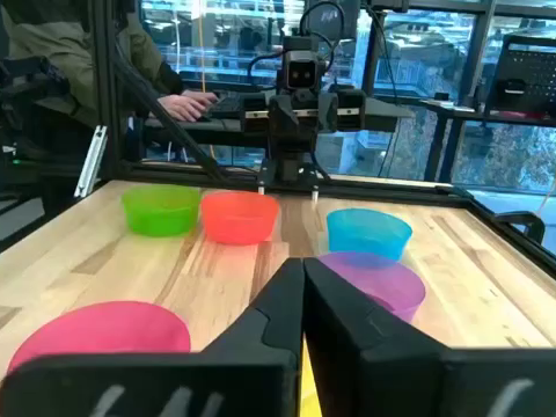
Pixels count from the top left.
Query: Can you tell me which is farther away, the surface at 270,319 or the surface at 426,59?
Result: The surface at 426,59
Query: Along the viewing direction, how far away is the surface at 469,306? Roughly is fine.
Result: 43 centimeters
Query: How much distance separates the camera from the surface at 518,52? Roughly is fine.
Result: 205 centimeters
